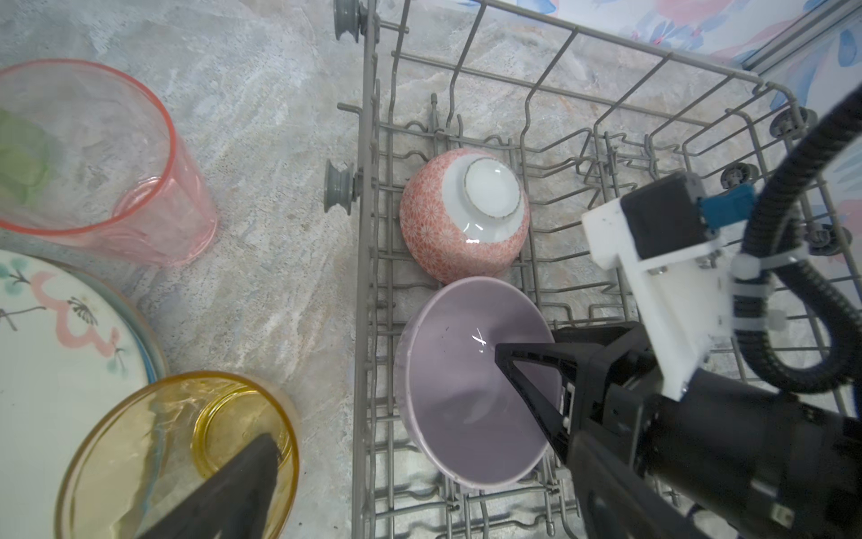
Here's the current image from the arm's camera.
Query: Suppose the robot wants the pink tumbler to leave its view as fast as possible. Should it rotate the camera left or right? Format: JSON
Result: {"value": "right"}
Query: If horizontal pixel positions are counted from the image's right edge, is the pink tumbler's value larger or smaller than the gripper's? Format: JSON
Result: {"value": "larger"}
